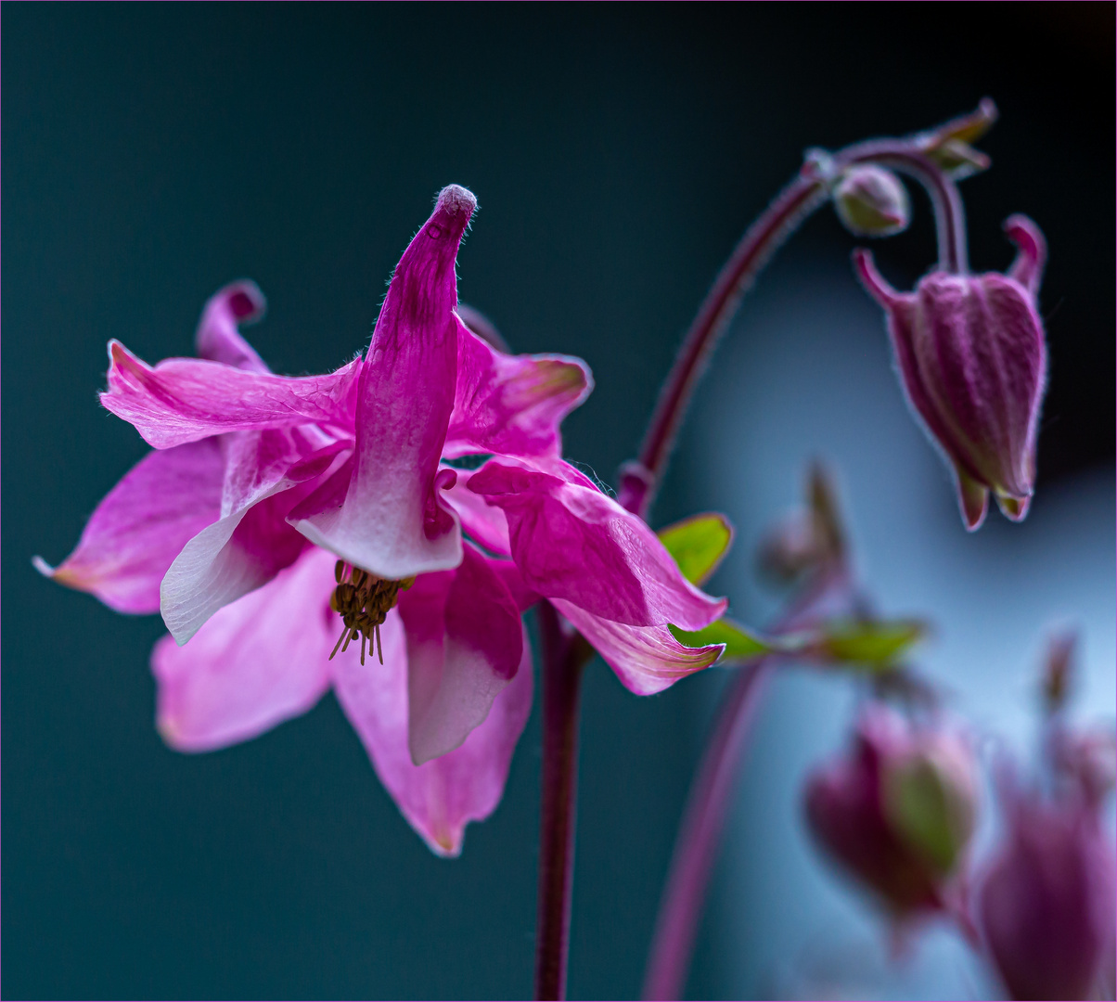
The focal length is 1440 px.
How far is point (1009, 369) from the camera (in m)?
0.119
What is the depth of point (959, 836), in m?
0.172
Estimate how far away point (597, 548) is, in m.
0.096
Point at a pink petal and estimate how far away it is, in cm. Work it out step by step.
Location: (404, 417)
Edge pixels: (377, 574), (450, 186)
Apparent size = sqrt((450 - 377)**2 + (574 - 186)**2) = 395 px
Real size ~ 2.7 cm
Distance = focal length * real size / apparent size = 1440 * 2.7 / 395 = 9.8 cm
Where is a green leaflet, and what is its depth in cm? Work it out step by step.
Location: (869, 641)
Edge pixels: (815, 647), (925, 634)
Apparent size = sqrt((925 - 815)**2 + (647 - 634)**2) = 111 px
Real size ~ 1.2 cm
Distance = focal length * real size / apparent size = 1440 * 1.2 / 111 = 15.6 cm
